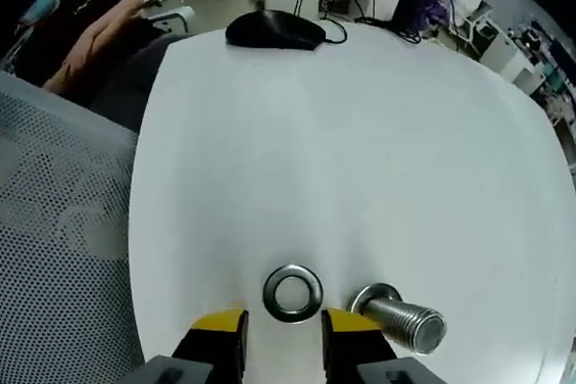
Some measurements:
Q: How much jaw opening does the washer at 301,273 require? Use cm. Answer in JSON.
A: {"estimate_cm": 3.6}
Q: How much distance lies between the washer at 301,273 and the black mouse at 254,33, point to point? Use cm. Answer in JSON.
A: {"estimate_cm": 24.1}
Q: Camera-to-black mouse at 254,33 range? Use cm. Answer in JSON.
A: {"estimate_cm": 17.0}
